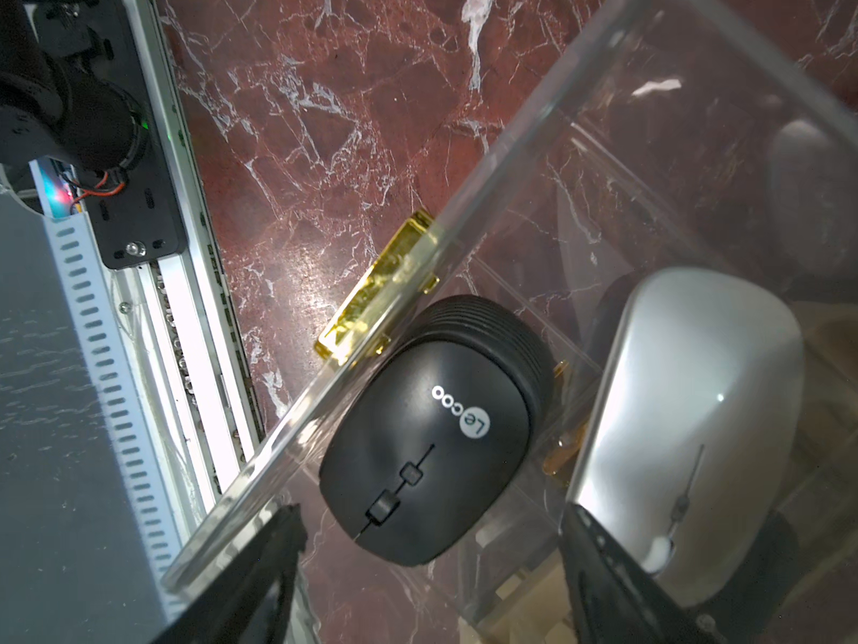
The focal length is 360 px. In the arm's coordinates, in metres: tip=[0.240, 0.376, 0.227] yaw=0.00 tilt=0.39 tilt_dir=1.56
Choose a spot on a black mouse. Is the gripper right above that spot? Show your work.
Black mouse: at (424, 454)
Where the gripper would land: (430, 478)
Gap right in the picture ~ -0.002 m
Gap up in the picture ~ 0.008 m
Picture right, in the arm's axes = (cos(yaw), sin(yaw)) = (cos(0.00), sin(0.00)) = (1.000, 0.000)
Picture up, in the arm's axes = (-sin(yaw), cos(yaw)) = (0.000, 1.000)
Move = gap right * picture right + gap up * picture up = -0.002 * (1.000, 0.000) + 0.008 * (0.000, 1.000) = (-0.002, 0.008) m
New position = tip + move = (0.240, 0.376) + (-0.002, 0.008) = (0.238, 0.384) m
Length of the move = sqrt((-0.002)**2 + 0.008**2) = 0.008 m
Lined up (within 0.02 m)? 0.008 < 0.02, so yes
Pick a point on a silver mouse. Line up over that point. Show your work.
Silver mouse: at (682, 459)
Where the gripper would land: (430, 478)
Gap right in the picture ~ 0.078 m
Gap up in the picture ~ 0.009 m
Picture right, in the arm's axes = (cos(yaw), sin(yaw)) = (cos(0.00), sin(0.00)) = (1.000, 0.000)
Picture up, in the arm's axes = (-sin(yaw), cos(yaw)) = (0.000, 1.000)
Move = gap right * picture right + gap up * picture up = 0.078 * (1.000, 0.000) + 0.009 * (0.000, 1.000) = (0.078, 0.009) m
New position = tip + move = (0.240, 0.376) + (0.078, 0.009) = (0.318, 0.385) m
Length of the move = sqrt(0.078**2 + 0.009**2) = 0.079 m
Lined up to begin with (within 0.02 m)? 0.079 >= 0.02, so no
